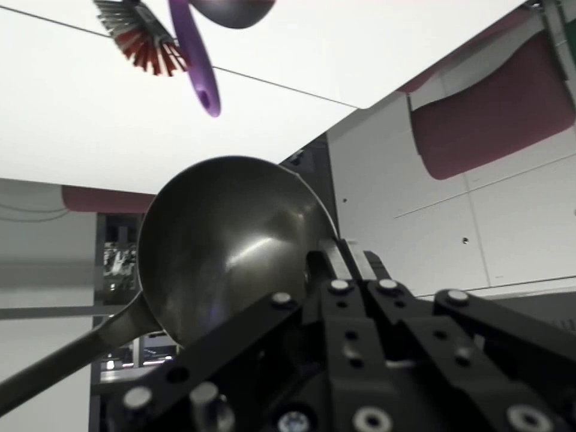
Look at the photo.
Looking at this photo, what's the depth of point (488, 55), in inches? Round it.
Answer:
57 inches
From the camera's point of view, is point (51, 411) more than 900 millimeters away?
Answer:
Yes
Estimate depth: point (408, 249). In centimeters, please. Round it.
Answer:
190 centimeters
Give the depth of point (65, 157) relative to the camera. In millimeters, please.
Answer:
1065 millimeters
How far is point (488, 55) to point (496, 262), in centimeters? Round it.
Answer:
73 centimeters
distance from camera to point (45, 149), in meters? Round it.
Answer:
1.01 meters
